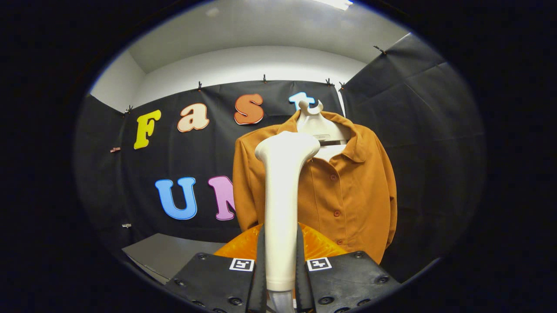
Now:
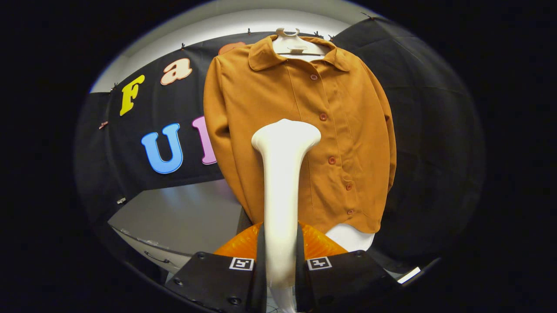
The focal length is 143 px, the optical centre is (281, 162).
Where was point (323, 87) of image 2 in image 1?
[340, 185]
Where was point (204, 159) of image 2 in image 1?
[218, 216]
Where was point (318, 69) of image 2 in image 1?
[338, 167]
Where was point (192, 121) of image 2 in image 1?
[208, 179]
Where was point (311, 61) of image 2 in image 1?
[332, 158]
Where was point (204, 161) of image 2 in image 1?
[218, 217]
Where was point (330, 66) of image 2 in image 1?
[348, 161]
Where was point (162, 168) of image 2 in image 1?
[176, 214]
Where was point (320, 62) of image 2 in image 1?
[340, 157]
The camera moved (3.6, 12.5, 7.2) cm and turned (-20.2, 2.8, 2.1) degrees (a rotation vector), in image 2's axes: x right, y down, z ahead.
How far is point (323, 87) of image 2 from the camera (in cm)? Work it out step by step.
Same point in image 1: (340, 185)
Lens distortion: too large to triangulate
Depth by eye ≈ 24.9 cm
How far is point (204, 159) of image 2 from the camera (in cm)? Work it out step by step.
Same point in image 1: (218, 216)
Lens distortion: too large to triangulate
Depth by eye ≈ 74.7 cm
